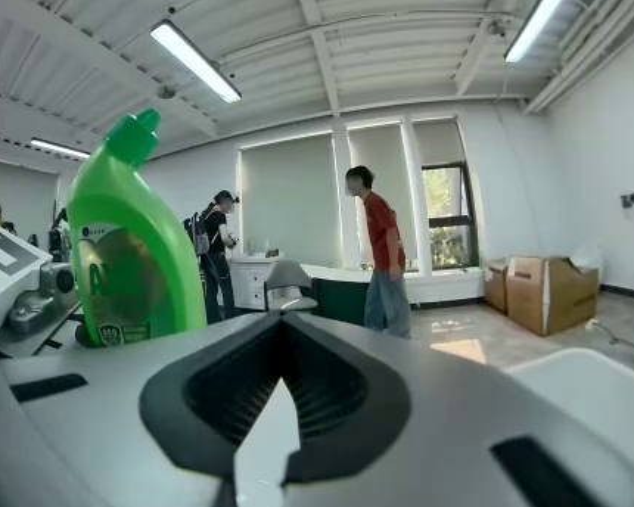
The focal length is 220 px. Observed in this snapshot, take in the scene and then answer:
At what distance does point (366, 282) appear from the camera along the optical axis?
88.99 inches

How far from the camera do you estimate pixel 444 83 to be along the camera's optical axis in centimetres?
224.0

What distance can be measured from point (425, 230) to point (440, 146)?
3.971 feet

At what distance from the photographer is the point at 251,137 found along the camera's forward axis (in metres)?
3.017

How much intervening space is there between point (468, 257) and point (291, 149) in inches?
117.16

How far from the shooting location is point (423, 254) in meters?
2.781

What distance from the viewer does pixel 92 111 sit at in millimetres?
1641

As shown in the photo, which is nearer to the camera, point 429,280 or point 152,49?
point 152,49

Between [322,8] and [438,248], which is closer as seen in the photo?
[322,8]

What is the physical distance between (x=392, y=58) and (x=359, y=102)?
73.8 cm

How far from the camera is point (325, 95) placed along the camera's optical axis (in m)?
2.431

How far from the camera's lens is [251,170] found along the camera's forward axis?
3.151m

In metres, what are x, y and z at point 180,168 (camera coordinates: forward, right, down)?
(3.258, -2.398, -1.439)

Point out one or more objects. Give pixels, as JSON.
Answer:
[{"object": "bottle", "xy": [129, 240]}]

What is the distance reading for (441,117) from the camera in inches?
102.60

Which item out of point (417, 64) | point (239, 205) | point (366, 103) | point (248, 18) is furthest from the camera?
point (239, 205)

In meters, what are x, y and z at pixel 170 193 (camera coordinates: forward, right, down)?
(3.322, -2.601, -0.990)

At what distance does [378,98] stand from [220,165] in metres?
2.567
